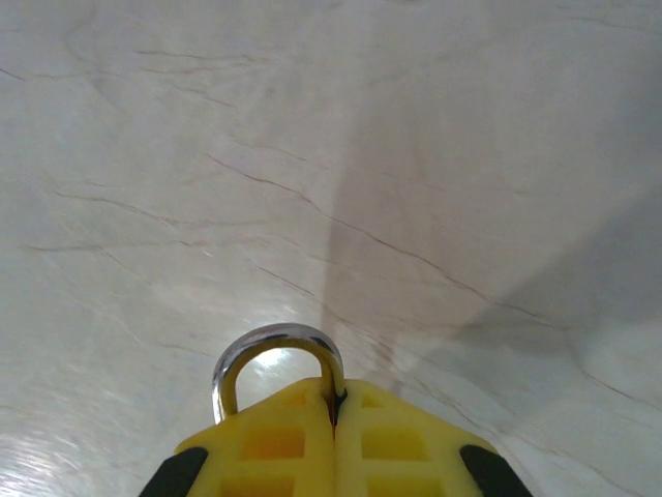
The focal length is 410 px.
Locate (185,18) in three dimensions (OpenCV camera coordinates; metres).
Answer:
(-0.035, -0.058, 0.101)

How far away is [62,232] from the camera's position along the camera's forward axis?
123 millimetres

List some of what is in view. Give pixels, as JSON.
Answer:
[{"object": "padlock", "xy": [276, 333]}]

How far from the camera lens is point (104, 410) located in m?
0.14

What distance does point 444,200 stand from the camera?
10.2 cm

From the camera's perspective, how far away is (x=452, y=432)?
0.223 feet

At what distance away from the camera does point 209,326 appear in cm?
12.3

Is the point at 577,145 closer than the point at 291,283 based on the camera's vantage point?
Yes

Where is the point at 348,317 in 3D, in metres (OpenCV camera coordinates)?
(0.006, 0.019, 0.115)

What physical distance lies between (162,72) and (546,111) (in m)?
0.10

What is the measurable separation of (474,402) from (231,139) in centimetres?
9.9

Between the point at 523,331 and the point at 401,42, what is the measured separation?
0.08 metres

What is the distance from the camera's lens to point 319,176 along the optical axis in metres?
0.11

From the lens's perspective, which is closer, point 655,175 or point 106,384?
point 655,175

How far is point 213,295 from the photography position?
0.12 meters

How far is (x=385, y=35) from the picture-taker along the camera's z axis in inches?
3.73
